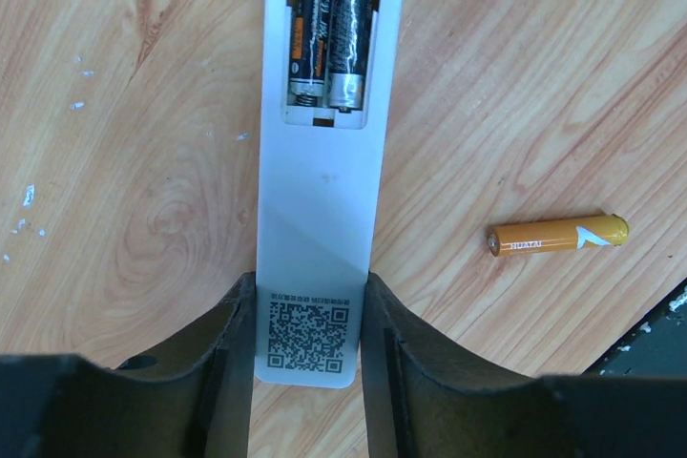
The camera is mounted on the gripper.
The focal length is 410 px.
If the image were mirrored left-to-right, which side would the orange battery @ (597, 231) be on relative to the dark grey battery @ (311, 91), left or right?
left
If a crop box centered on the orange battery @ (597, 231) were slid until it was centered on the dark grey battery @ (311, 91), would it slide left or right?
left
